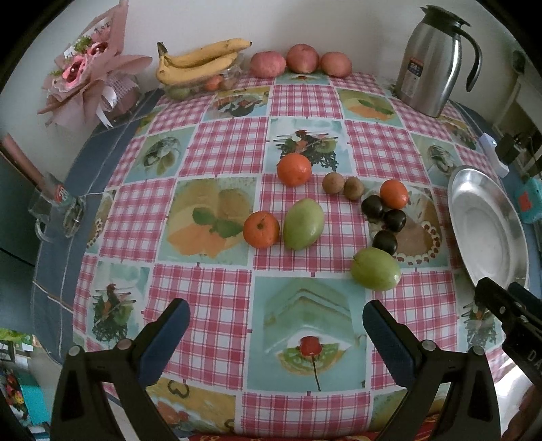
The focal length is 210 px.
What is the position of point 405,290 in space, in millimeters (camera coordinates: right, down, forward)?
(142, 56, 188)

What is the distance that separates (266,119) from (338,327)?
30.7 cm

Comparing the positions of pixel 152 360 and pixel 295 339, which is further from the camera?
pixel 295 339

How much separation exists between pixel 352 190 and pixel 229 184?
0.149 metres

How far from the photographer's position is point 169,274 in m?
0.212

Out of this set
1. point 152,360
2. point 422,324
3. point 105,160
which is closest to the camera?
point 152,360

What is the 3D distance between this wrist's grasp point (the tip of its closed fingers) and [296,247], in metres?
0.071

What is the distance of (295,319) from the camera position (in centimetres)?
18.6

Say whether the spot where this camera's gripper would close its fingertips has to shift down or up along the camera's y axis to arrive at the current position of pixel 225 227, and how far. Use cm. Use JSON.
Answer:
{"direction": "up", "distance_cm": 4.8}

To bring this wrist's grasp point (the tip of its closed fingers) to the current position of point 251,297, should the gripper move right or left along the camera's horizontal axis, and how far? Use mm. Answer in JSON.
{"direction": "left", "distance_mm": 23}

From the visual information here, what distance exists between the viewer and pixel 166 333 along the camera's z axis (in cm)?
7.7

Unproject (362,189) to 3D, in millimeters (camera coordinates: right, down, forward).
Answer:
(100, -56, 217)

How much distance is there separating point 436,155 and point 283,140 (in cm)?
26.4

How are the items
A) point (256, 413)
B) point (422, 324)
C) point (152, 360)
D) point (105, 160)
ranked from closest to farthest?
point (152, 360)
point (256, 413)
point (422, 324)
point (105, 160)

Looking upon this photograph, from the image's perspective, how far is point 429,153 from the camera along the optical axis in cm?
25.6

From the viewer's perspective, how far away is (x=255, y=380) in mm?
162

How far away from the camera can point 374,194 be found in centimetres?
21.5

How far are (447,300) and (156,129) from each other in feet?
1.775

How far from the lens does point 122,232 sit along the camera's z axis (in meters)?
0.239

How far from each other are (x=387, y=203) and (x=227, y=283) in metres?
0.195

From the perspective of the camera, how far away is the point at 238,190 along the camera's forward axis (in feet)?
0.810

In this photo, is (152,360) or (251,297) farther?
(251,297)

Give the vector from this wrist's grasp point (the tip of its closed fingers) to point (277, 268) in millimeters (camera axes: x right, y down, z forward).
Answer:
(4, -5, 77)

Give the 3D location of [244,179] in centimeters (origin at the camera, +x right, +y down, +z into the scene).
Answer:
(-3.8, -7.4, 25.3)

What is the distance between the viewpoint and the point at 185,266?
0.215 metres

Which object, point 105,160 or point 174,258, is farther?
point 105,160

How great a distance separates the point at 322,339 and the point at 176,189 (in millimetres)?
253
